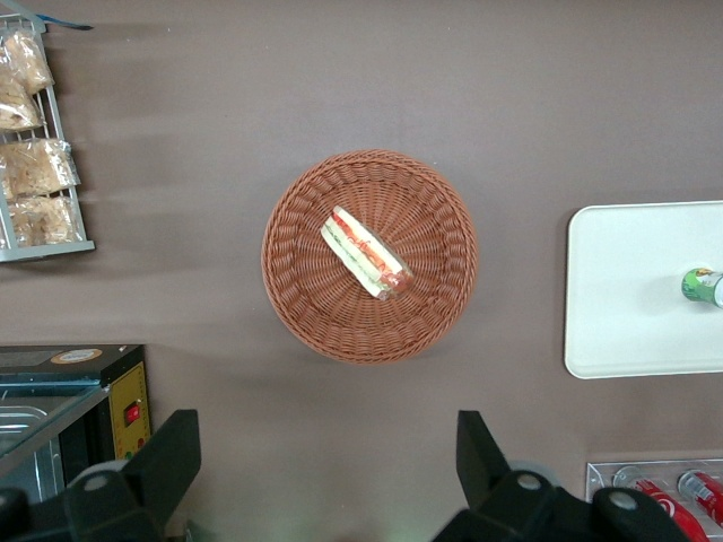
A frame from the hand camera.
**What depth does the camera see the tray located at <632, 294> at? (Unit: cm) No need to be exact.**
I'd estimate 65 cm.

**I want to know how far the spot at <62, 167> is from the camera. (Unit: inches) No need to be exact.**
It's about 22 in away.

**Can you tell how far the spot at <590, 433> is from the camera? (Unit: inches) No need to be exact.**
About 27 in.

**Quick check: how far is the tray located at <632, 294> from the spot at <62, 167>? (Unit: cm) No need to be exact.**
Looks like 81 cm.

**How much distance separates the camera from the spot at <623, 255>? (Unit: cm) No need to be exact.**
Roughly 64 cm from the viewpoint.

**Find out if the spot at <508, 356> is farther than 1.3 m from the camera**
No

